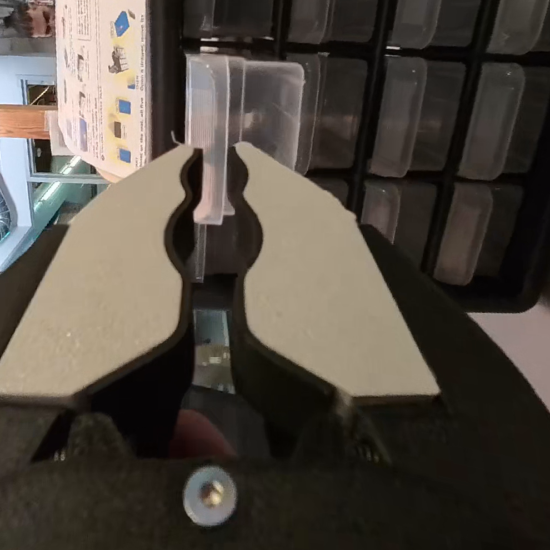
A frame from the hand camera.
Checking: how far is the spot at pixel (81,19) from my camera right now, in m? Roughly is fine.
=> Roughly 0.42 m
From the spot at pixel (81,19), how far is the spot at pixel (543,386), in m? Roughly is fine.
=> Roughly 0.51 m
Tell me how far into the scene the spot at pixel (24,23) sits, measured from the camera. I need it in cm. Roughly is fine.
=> Roughly 297 cm
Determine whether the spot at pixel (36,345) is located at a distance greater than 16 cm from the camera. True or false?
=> False
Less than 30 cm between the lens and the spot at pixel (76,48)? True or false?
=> False
